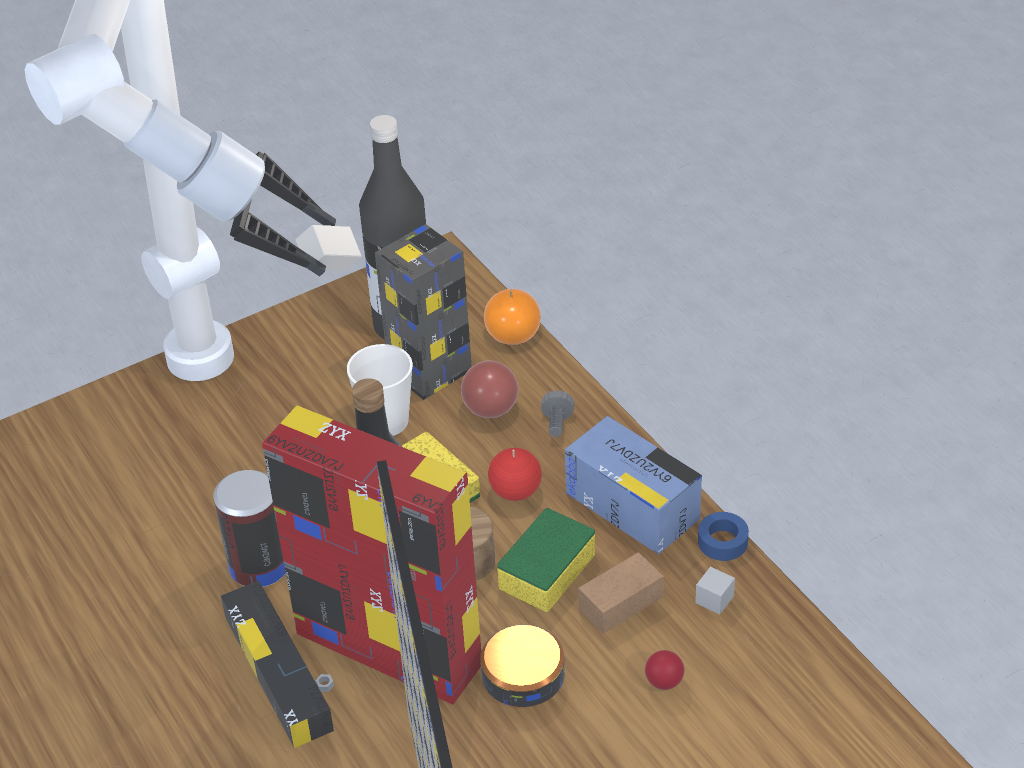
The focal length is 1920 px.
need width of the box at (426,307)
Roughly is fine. 0.1 m.
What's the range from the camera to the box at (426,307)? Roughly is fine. 2.2 m.
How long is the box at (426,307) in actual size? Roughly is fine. 0.2 m.
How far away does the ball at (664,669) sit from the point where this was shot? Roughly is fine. 1.9 m.
